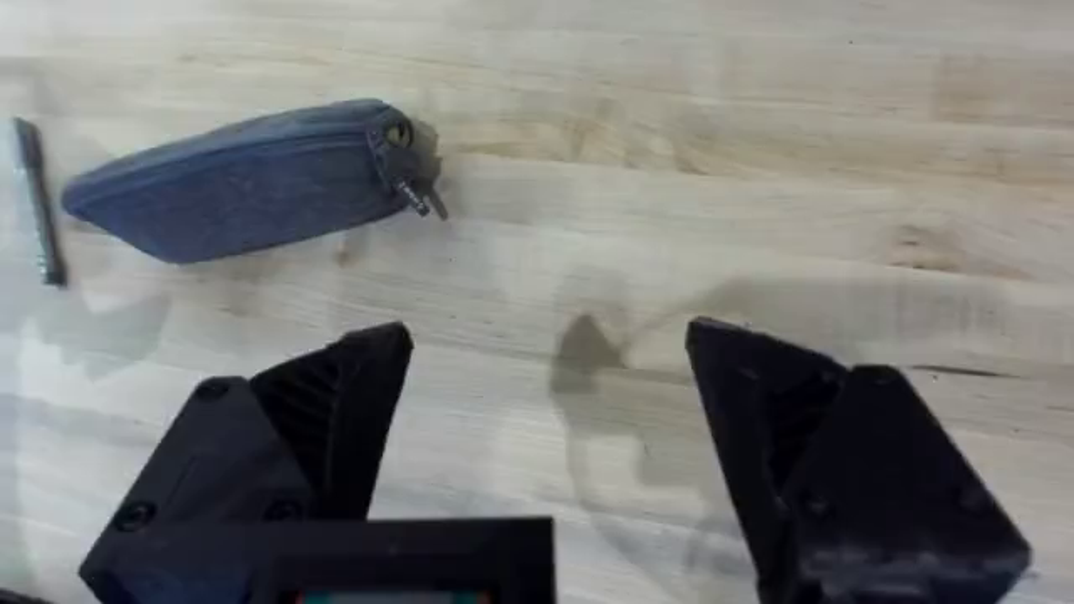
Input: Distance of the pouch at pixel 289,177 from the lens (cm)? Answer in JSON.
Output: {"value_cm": 37.8}
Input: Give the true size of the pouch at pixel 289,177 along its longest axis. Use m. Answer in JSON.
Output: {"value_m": 0.219}
